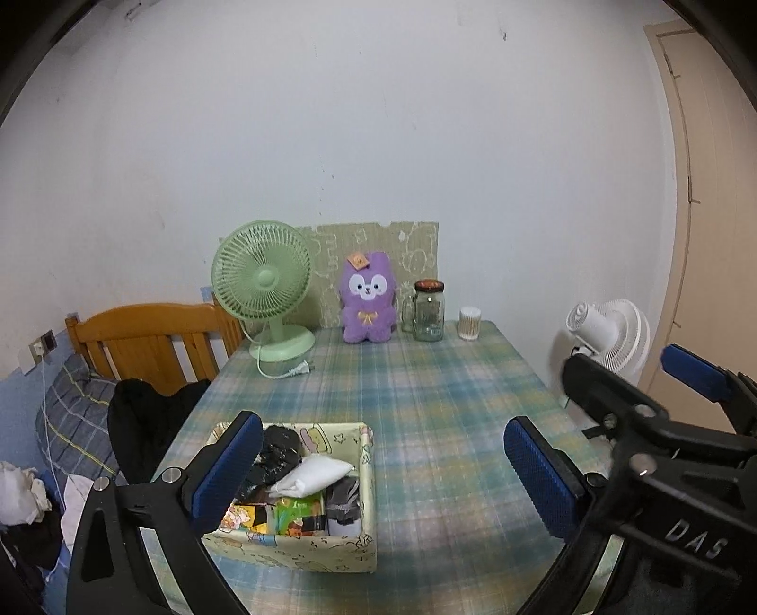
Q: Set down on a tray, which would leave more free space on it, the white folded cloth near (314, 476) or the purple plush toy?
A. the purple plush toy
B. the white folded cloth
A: B. the white folded cloth
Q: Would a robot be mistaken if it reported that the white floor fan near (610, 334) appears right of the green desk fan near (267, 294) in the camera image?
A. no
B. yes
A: A. no
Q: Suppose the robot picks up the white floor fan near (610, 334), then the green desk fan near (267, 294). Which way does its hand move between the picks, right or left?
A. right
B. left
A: B. left
